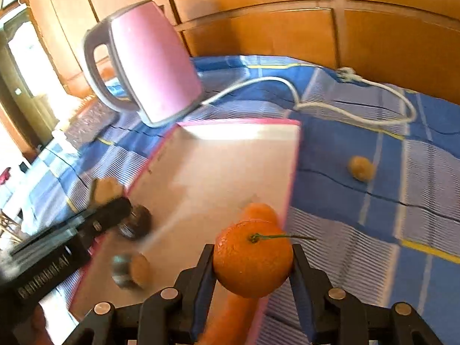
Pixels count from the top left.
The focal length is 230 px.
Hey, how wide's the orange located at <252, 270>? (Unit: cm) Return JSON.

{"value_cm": 3.6}

